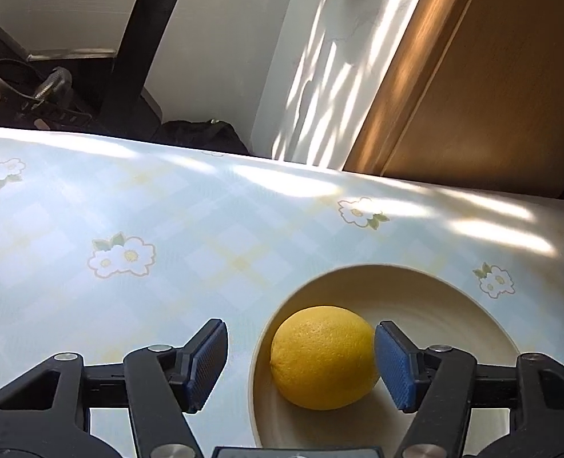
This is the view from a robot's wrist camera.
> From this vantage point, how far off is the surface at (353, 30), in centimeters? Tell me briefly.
The surface at (353, 30) is at a depth of 53.3 cm.
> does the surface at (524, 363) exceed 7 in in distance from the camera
No.
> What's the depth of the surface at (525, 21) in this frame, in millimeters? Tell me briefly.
Measured from the camera, the surface at (525, 21) is 317 mm away.
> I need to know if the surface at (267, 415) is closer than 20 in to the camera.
Yes.
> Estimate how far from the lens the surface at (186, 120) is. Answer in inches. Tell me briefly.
The distance between the lens and the surface at (186, 120) is 41.7 in.
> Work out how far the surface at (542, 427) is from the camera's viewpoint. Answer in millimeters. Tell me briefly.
The camera sees the surface at (542, 427) at a depth of 58 mm.
